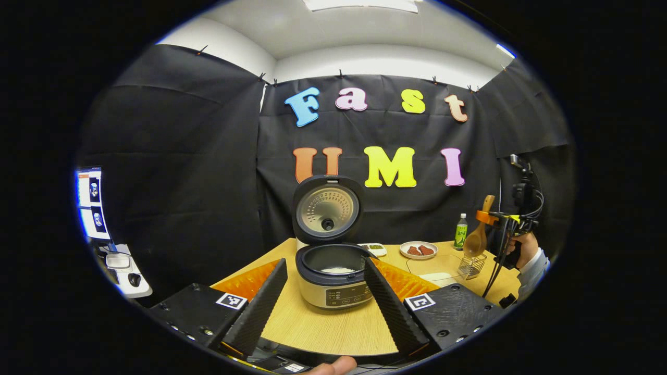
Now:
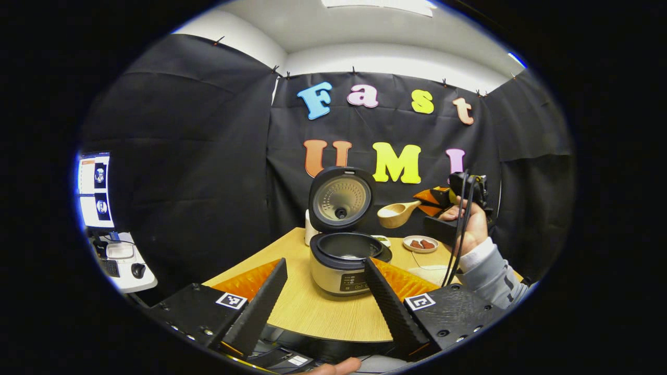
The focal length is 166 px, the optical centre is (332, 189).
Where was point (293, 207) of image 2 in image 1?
[285, 218]
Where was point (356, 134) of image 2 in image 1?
[347, 139]
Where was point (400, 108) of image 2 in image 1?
[390, 109]
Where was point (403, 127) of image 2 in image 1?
[394, 129]
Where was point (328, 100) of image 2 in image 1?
[316, 105]
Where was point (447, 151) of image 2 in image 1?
[442, 151]
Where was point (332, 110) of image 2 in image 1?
[321, 115]
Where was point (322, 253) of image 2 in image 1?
[307, 268]
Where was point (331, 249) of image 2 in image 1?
[317, 262]
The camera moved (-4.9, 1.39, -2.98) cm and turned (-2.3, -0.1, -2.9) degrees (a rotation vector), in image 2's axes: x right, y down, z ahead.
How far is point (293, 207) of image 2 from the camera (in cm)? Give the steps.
In image 1: (285, 218)
Lens distortion: small
With the camera's turn undone = (285, 218) rotated by (2.3, 0.1, 2.9) degrees = (284, 209)
Shift in x = 284 − 293 = -9 px, too small to triangulate
Depth ≈ 108.2 cm
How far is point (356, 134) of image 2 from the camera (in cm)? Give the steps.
In image 1: (347, 139)
Lens distortion: too large to triangulate
Depth ≈ 103.3 cm
